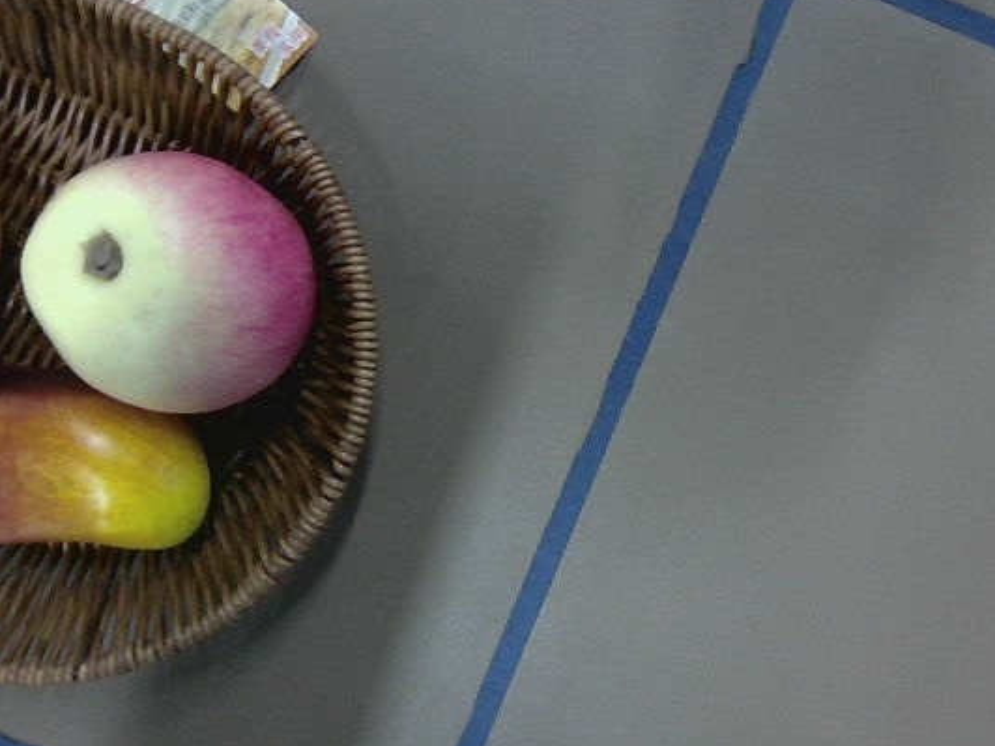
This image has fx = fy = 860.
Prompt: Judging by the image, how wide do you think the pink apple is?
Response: ~82 millimetres

